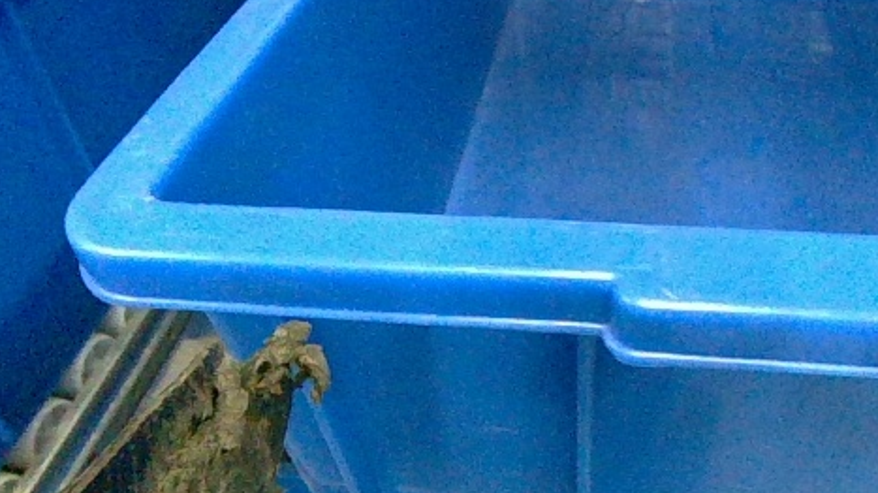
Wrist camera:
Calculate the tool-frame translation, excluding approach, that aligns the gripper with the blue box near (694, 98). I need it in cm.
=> Right by 8.4 centimeters, then down by 11.4 centimeters
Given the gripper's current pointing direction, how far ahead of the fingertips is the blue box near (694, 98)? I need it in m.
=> 0.381 meters
